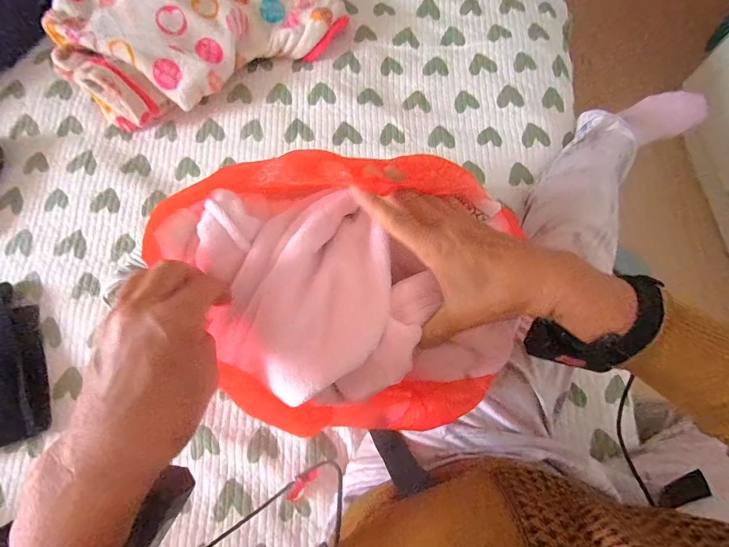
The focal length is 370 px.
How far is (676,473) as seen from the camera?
442 mm

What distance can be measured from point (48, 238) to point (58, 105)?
264 mm

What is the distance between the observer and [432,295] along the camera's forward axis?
0.995 feet

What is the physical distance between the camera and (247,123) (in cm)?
67.5

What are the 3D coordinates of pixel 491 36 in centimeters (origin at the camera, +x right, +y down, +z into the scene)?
(24.7, -46.2, 71.2)

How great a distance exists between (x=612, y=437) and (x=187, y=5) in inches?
37.41

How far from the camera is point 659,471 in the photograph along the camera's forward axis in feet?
1.493

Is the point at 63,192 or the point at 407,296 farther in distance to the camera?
the point at 63,192

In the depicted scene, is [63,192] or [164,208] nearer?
[164,208]

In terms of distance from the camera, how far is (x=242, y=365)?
306 mm

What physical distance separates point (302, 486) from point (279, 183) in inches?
16.06

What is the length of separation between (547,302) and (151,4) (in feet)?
2.519

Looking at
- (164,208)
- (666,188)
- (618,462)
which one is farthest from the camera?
(666,188)

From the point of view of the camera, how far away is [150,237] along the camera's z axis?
28.1 cm

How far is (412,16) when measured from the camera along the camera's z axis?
2.410ft

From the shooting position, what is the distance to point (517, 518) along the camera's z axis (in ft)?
0.678

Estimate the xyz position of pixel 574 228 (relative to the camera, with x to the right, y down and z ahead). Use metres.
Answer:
(0.294, -0.063, 0.510)

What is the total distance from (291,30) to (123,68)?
0.956 feet

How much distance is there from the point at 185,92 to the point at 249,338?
531mm

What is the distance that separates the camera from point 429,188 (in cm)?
32.7

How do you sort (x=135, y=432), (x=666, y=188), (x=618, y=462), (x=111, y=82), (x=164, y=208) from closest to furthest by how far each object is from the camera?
1. (x=135, y=432)
2. (x=164, y=208)
3. (x=618, y=462)
4. (x=111, y=82)
5. (x=666, y=188)

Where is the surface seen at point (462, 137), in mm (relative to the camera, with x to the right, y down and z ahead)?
(178, -246, 664)
